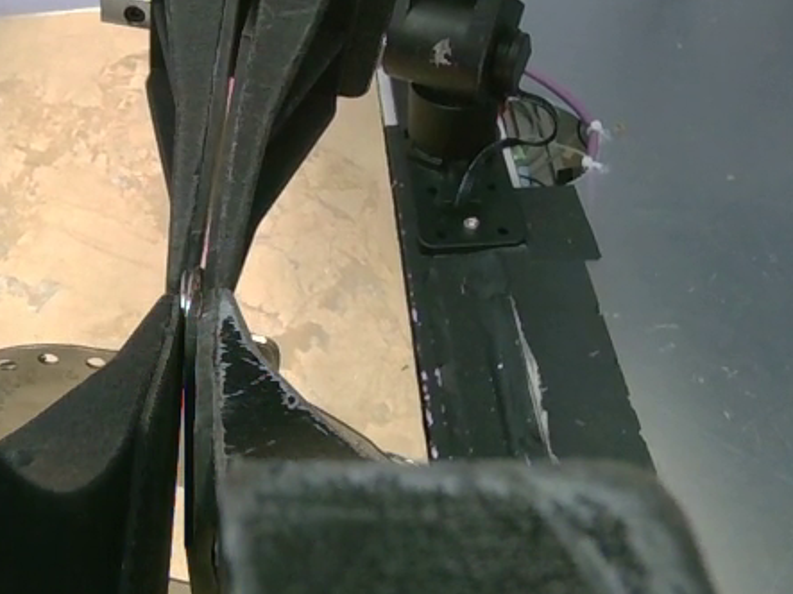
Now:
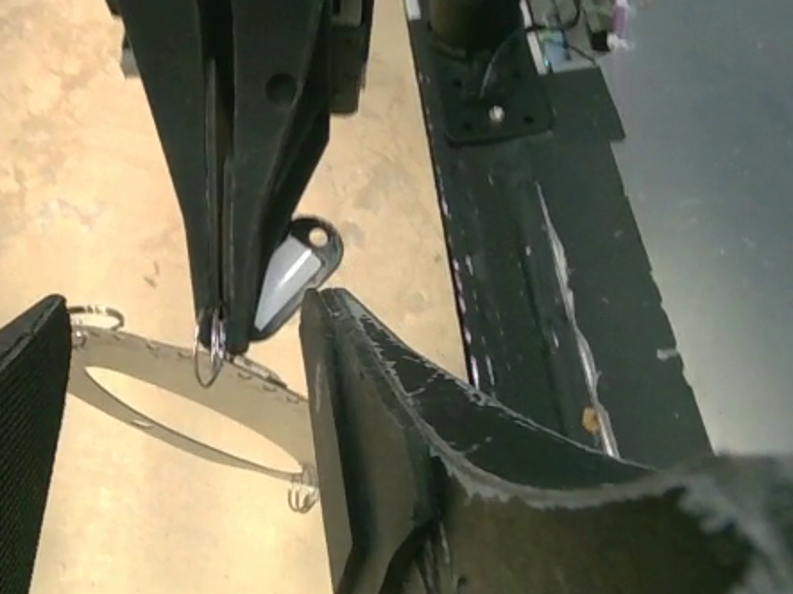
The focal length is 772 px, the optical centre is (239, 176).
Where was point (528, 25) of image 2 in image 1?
[505, 139]
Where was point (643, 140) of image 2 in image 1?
[619, 261]
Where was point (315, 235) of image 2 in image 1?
moved
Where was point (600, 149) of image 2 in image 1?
[575, 266]
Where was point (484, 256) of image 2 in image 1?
[454, 368]
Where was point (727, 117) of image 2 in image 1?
[702, 244]
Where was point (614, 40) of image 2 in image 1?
[589, 162]
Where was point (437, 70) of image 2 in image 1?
[412, 177]
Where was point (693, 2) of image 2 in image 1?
[665, 132]
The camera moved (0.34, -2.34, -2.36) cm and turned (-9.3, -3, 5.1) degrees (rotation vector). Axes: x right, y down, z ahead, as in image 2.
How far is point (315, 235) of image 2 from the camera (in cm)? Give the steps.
Same point in image 1: it moved, so can't triangulate
Depth: about 22.9 cm
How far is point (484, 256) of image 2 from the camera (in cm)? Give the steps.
Same point in image 1: (454, 368)
Lens distortion: small
With the camera's turn undone = (454, 368) rotated by (9.3, 3, -5.1) degrees = (503, 220)
Disparity in y = 220 - 256 = -36 px
Pixels from centre = 220 - 176 = 44 px
Depth = (focal length * move down - pixels from centre * move ahead) / disparity = (772 * (-2.34) - 44 * (-2.36)) / (-36) = (-1806.48 - (-103.84)) / (-36) = -1702.64 / (-36) = 47.3 cm
